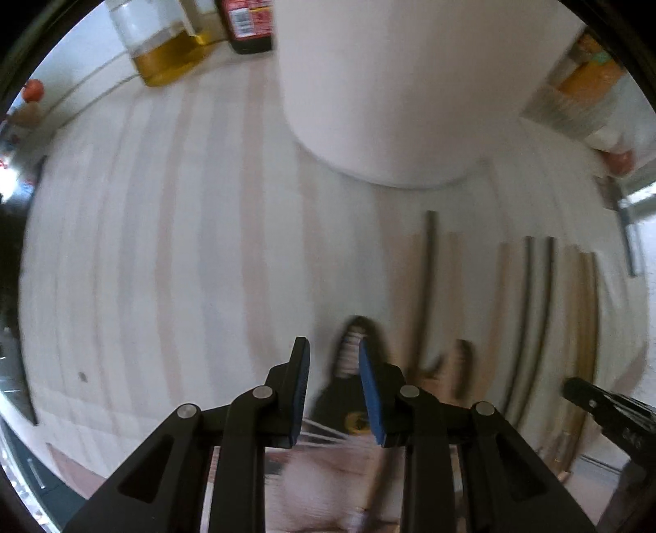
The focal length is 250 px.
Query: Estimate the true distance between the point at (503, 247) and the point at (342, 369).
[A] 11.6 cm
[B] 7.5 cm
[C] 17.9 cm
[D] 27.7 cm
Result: A
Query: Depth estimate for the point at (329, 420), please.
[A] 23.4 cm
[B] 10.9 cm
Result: B
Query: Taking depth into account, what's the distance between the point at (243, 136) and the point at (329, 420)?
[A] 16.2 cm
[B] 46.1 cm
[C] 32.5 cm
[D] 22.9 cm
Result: A
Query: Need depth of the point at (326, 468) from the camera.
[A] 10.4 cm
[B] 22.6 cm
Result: A
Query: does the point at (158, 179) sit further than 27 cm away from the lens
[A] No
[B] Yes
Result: A
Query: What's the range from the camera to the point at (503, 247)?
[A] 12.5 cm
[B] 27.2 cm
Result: A
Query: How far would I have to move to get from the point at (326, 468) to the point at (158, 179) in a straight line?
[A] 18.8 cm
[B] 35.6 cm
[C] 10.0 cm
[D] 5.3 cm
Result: A
